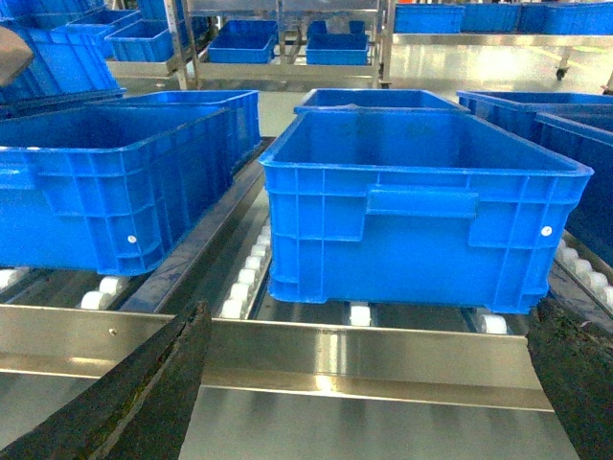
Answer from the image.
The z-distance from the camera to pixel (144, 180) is 0.470 meters.
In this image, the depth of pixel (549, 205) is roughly 0.371 meters.
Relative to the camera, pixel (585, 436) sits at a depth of 0.082 meters.
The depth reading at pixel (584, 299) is 0.424 meters.
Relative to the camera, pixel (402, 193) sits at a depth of 0.356 meters.
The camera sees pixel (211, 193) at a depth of 0.714 meters.
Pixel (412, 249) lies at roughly 0.397 meters from the camera.
